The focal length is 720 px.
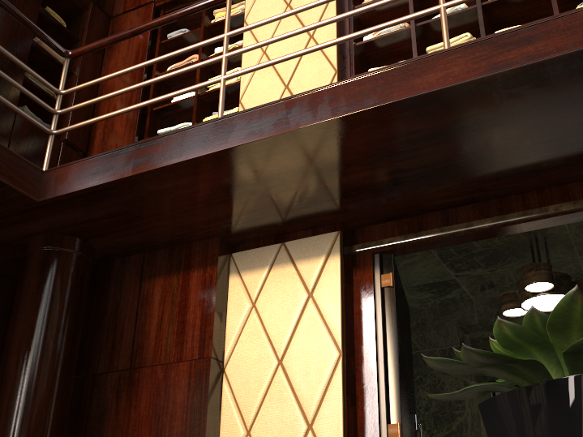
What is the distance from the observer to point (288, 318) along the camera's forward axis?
3266 millimetres

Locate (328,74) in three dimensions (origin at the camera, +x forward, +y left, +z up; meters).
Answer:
(3.78, -0.20, 0.75)

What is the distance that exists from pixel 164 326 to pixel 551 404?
120 inches

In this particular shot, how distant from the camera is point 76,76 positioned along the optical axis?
4.60 meters

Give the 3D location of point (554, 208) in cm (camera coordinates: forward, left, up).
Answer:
(300, -111, 4)

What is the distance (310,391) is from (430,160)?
1.10m

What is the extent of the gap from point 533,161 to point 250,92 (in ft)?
5.61

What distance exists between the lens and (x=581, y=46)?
89.8 inches

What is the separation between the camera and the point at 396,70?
8.55 feet

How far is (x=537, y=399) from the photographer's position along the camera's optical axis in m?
0.56

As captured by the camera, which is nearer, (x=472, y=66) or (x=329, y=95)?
(x=472, y=66)

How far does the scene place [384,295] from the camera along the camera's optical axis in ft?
10.7

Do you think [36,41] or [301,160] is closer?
[301,160]

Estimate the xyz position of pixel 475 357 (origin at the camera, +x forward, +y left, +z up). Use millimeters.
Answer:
(544, -140, -106)

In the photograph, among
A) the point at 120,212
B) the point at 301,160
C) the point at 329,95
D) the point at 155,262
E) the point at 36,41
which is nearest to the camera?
the point at 329,95

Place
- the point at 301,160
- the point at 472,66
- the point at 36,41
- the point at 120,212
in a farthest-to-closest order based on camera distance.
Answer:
the point at 36,41
the point at 120,212
the point at 301,160
the point at 472,66

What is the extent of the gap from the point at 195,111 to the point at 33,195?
1333mm

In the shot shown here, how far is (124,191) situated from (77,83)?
1702 millimetres

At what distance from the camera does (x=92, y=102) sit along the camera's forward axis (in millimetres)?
3460

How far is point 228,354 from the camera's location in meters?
3.34

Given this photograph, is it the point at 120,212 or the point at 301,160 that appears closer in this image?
the point at 301,160

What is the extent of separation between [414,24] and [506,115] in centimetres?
137

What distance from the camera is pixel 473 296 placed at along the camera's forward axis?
4491mm
